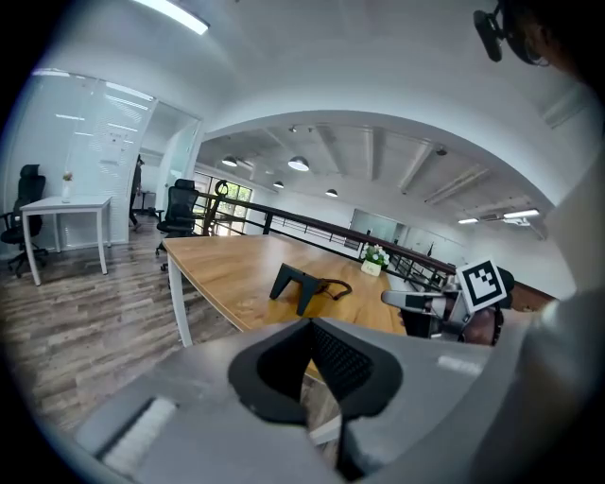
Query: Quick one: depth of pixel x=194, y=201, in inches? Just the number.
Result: 78.7
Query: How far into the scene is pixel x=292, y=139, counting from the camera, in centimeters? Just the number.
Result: 396.0
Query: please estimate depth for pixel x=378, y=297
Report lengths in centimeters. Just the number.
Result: 56.7
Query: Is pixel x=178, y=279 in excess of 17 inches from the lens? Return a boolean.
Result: true
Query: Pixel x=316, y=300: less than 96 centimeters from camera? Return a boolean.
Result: true
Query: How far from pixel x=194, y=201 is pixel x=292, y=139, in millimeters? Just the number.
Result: 3619
